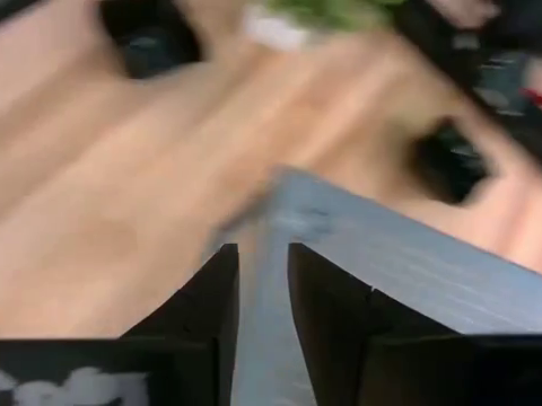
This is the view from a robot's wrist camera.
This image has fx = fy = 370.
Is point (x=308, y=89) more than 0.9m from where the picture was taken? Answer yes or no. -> No
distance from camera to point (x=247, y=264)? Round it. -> Depth: 18cm.
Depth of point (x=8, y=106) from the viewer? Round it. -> About 29cm from the camera.
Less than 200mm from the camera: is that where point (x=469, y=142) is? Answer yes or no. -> No
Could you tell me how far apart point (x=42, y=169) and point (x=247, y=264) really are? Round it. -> About 22cm apart.
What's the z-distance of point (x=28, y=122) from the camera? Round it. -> Approximately 29cm.
